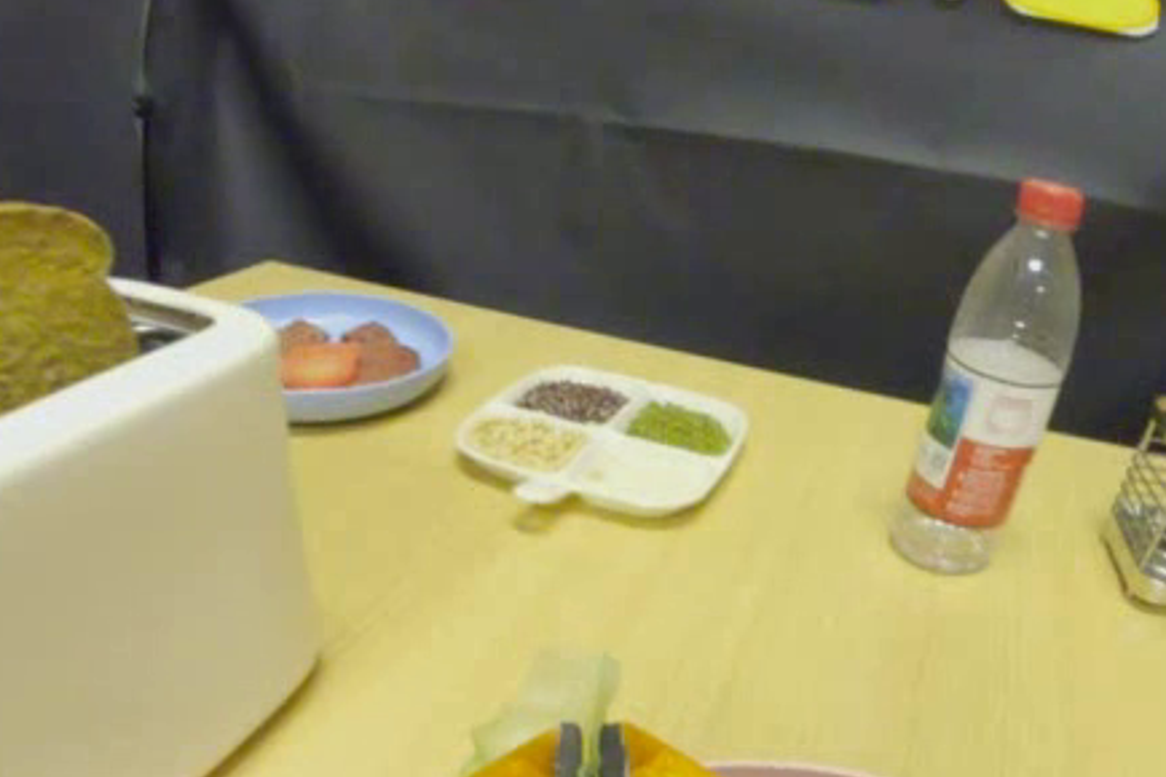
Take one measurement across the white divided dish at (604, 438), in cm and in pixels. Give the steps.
True size ≈ 17.0 cm
Edge pixels: (461, 422), (734, 460)
Size in pixels = √((734 − 461)² + (460 − 422)²) = 276 px
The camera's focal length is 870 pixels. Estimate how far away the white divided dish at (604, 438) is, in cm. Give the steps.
Depth = focal length × true size ÷ size in pixels = 870 × 17.0 ÷ 276 = 53.6 cm
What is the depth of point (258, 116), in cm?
90.4
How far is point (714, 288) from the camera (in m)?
0.83
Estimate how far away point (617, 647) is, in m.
0.35
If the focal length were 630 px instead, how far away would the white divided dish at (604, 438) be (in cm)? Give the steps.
Depth = focal length × true size ÷ size in pixels = 630 × 17.0 ÷ 276 = 38.8 cm
